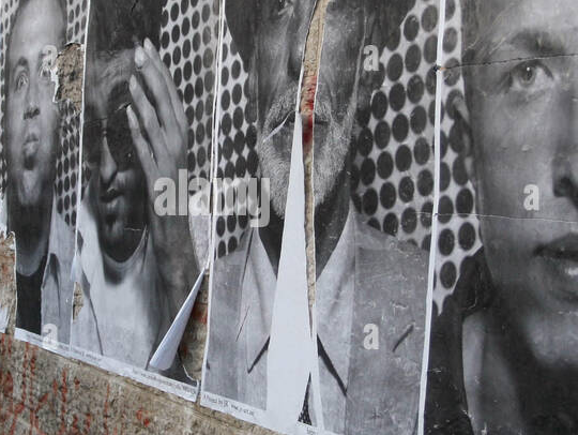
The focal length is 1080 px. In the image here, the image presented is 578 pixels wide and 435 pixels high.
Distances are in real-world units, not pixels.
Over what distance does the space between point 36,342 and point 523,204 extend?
279cm

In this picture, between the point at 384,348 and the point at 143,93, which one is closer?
the point at 384,348

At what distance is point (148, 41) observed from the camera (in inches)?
150

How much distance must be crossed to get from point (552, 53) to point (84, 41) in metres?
2.46

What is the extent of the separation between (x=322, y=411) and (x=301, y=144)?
2.42 ft

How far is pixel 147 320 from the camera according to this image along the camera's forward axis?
12.2 ft

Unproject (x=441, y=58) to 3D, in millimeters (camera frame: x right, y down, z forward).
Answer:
(349, -365, 2537)

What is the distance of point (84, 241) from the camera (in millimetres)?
4206

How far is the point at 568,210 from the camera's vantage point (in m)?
2.20

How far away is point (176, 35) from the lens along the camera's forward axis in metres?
3.65

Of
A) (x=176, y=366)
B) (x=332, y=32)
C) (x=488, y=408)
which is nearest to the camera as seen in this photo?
(x=488, y=408)

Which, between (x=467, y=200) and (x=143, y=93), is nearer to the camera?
(x=467, y=200)

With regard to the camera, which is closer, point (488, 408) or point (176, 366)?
point (488, 408)

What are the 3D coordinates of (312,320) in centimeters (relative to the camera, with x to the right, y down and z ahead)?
(6, 28, 294)

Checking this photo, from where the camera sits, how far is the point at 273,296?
10.2 ft

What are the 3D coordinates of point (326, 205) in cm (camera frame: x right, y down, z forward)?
(10, -3, 291)

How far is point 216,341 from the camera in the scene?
3340 millimetres

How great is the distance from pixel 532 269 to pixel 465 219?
0.22 metres

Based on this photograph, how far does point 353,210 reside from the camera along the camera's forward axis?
2.79m

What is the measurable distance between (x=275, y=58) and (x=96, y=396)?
160cm

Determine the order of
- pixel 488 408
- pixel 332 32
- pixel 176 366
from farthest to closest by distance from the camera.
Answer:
pixel 176 366, pixel 332 32, pixel 488 408

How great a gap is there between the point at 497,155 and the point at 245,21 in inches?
46.7

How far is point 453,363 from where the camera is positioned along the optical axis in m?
2.46
